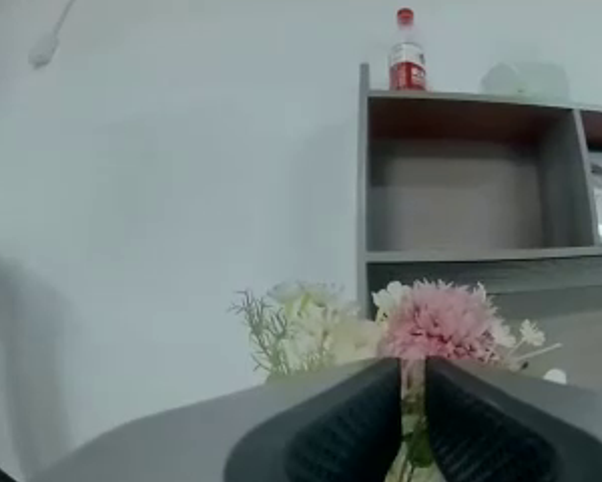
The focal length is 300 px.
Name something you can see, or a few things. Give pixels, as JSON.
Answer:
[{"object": "blooms", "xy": [436, 322]}]

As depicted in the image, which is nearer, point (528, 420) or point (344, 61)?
point (528, 420)

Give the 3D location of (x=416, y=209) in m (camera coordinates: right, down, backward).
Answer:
(0.190, -0.052, -0.481)

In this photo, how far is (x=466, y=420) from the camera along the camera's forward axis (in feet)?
0.252

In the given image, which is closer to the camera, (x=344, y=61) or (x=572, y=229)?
(x=572, y=229)

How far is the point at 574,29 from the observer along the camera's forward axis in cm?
42.7

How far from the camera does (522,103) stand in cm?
34.5

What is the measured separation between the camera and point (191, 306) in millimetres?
571

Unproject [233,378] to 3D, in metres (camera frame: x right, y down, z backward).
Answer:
(-0.123, 0.233, -0.528)

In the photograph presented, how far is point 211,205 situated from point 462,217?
45.4 cm

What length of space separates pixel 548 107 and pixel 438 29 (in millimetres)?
333

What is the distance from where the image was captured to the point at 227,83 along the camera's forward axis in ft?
2.054

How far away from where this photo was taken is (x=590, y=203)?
30.0 centimetres

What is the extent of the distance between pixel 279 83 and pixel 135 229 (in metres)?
0.409

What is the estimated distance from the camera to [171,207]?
0.610 metres

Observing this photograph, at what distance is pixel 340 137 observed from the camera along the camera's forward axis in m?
0.541

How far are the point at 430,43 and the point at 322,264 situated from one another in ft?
1.665
